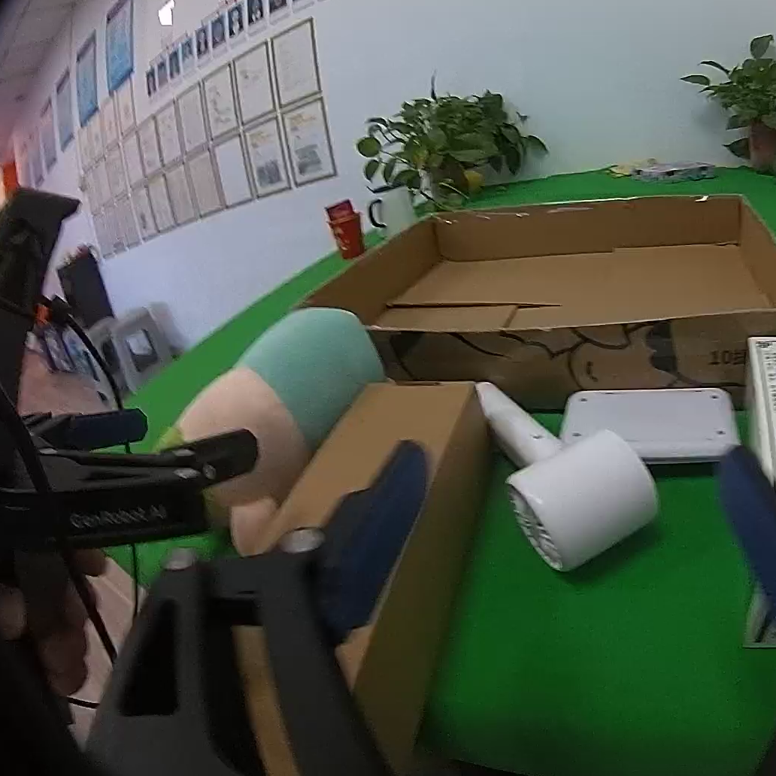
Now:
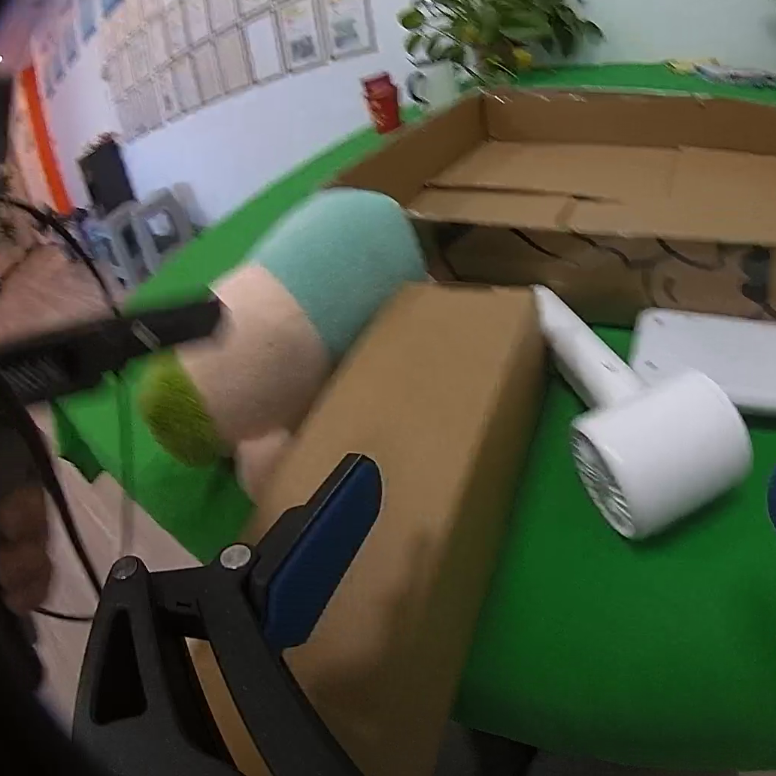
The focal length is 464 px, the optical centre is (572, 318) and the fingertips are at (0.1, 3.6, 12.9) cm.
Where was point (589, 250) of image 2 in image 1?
[519, 346]
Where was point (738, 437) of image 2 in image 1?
[644, 481]
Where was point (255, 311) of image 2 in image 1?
[243, 401]
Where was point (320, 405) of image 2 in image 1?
[300, 480]
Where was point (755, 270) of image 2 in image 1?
[663, 344]
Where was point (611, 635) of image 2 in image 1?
[555, 656]
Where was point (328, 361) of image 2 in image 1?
[304, 445]
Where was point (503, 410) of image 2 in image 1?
[449, 475]
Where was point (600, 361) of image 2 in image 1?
[530, 433]
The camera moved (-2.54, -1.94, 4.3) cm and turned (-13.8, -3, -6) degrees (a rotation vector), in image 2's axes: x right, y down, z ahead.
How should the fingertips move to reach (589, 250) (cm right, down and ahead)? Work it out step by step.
Match in image 1: (519, 346)
Lens distortion: small
With the camera's turn undone = (519, 346) rotated by (13.8, 3, 6) degrees = (546, 229)
Disparity in x = 546 − 589 = -43 px
Pixels from centre = 546 − 572 = -26 px
Depth = (focal length × move right − pixels from centre × move ahead) ÷ disparity = (464 × (-2.54) − (-26) × 4.3) ÷ (-43) = (-1178.56 − (-111.8)) ÷ (-43) = -1066.76 ÷ (-43) = 24.8 cm
Right of the camera = (x − centre x) × depth ÷ focal length = (589 − 572) × 24.8 ÷ 464 = 0.9 cm
Down from the camera = (y − centre y) × depth ÷ focal length = (250 − 318) × 24.8 ÷ 464 = -3.6 cm
From the fingertips = (right, down, depth) − fingertips = (0.9, -3.6, 24.8) − (0.1, 3.6, 12.9) = (0.8, -7.2, 11.9) cm
Between the fingers? no
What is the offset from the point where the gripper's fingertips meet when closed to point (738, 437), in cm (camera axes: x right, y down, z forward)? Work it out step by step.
Match in image 1: (644, 481)
Lens distortion: too large to triangulate
Estimated depth ≈ 15.7 cm
Right of the camera ≈ 6.0 cm
Down from the camera ≈ 4.3 cm
From the fingertips = (right, down, depth) − fingertips = (6.0, 4.3, 15.7) − (0.1, 3.6, 12.9) = (5.9, 0.7, 2.8) cm
Between the fingers? no
